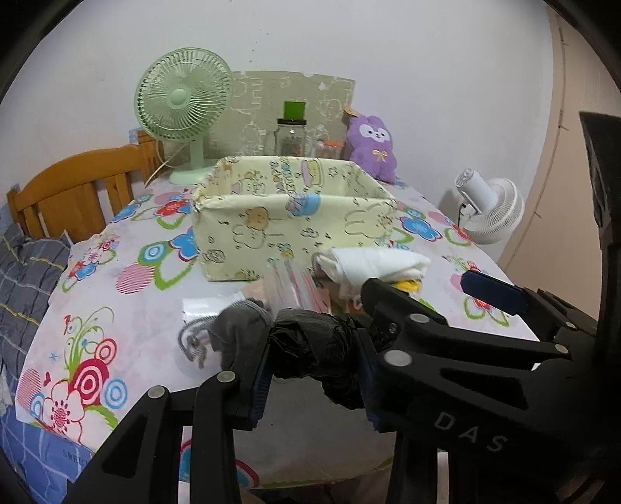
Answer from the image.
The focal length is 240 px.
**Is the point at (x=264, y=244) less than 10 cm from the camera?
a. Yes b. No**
b. No

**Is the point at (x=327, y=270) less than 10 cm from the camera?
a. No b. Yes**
a. No

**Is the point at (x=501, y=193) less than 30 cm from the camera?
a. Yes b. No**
b. No

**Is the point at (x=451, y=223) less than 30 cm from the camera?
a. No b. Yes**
a. No

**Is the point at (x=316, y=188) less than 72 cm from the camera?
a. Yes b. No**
a. Yes

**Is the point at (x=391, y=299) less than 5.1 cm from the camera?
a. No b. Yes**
a. No

